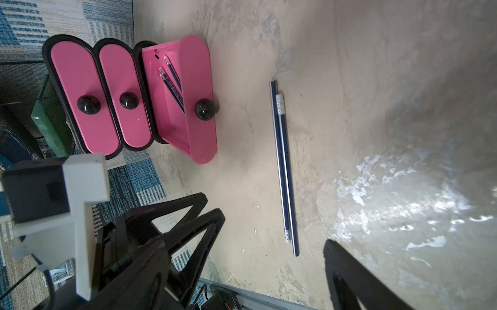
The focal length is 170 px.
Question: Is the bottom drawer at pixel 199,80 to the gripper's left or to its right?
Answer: Left.

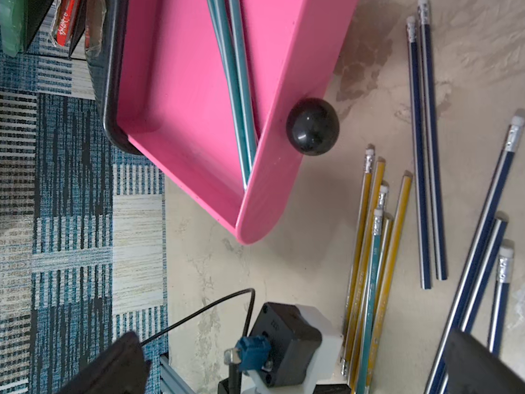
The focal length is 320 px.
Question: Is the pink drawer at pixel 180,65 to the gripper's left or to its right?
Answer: Left.

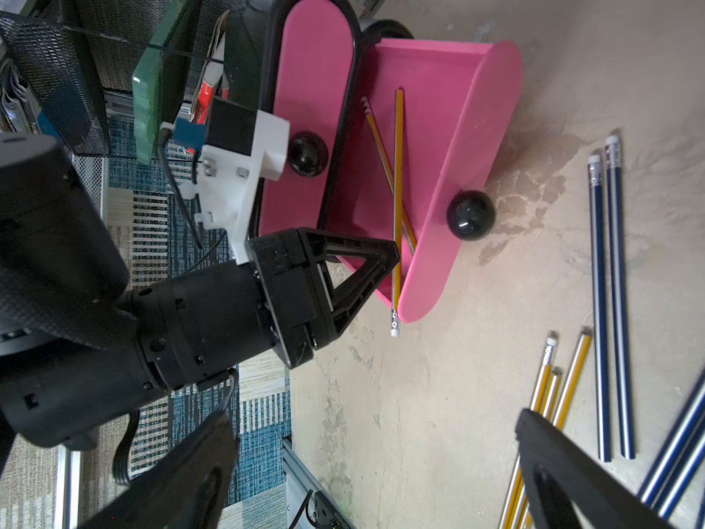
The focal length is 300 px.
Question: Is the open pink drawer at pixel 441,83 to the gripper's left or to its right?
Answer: Right.

